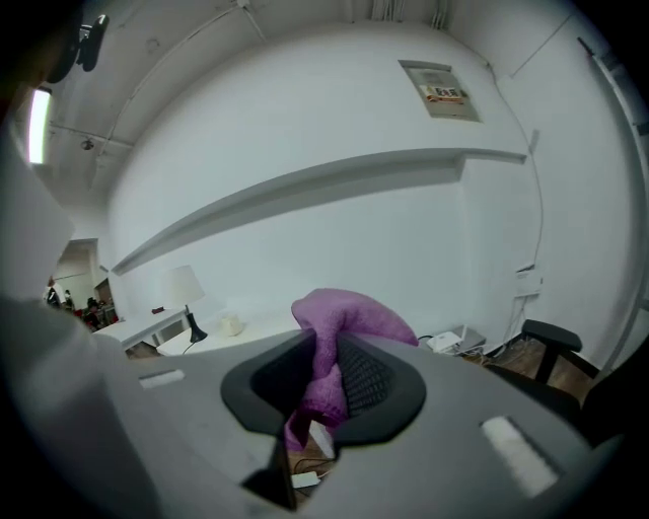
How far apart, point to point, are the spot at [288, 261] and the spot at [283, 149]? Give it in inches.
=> 24.3
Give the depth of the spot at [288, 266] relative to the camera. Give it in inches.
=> 35.1
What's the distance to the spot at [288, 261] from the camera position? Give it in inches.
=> 35.0
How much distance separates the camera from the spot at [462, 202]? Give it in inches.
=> 27.6
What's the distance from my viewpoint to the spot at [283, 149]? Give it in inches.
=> 26.4
